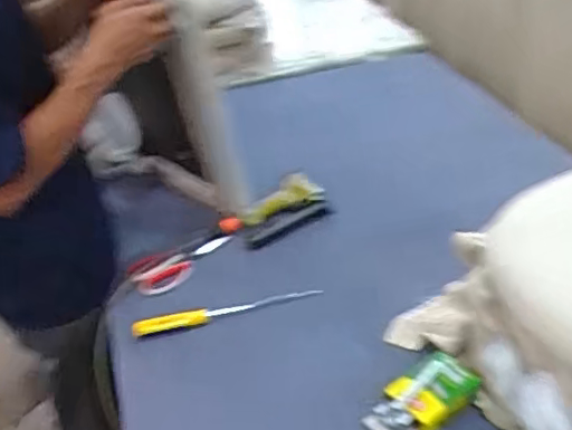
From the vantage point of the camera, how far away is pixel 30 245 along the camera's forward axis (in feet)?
3.681

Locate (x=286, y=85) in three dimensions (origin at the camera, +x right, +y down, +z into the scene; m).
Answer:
(0.003, -0.389, 1.960)

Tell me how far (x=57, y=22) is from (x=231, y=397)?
0.732 metres

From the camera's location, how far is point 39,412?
5.519ft

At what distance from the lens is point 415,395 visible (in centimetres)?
87.3

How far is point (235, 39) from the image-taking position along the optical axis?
202.9 centimetres

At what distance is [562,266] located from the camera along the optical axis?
0.859 m

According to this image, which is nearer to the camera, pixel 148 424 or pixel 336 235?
pixel 148 424

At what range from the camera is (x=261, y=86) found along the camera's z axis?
6.509ft

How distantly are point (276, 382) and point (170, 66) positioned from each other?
23.02 inches

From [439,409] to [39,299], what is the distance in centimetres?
70.6

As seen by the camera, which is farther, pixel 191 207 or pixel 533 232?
pixel 191 207

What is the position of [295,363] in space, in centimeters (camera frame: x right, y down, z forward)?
(1.6, 23.6, 103.5)

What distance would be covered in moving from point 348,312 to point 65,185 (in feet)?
1.702

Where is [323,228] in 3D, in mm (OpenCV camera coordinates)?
(71, 25, 1227)

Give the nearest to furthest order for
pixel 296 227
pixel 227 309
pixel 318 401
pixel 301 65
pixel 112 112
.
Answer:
1. pixel 318 401
2. pixel 227 309
3. pixel 296 227
4. pixel 112 112
5. pixel 301 65

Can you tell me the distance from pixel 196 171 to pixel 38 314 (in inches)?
16.97

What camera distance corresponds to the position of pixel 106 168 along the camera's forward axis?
151.9 centimetres

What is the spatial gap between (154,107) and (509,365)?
33.87 inches

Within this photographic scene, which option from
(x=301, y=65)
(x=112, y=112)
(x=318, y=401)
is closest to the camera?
(x=318, y=401)

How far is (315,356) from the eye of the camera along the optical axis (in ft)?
3.393

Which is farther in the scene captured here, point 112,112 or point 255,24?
point 255,24

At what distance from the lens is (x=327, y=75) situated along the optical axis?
191.0 centimetres
